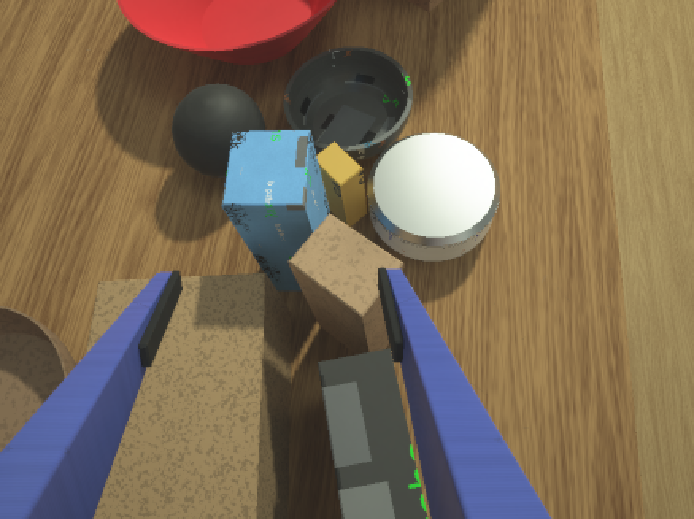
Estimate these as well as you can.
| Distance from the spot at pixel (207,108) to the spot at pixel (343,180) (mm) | 107 |
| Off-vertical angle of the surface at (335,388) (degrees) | 90 |
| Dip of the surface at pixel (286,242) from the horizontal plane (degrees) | 90 |
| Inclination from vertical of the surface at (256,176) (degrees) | 90 |
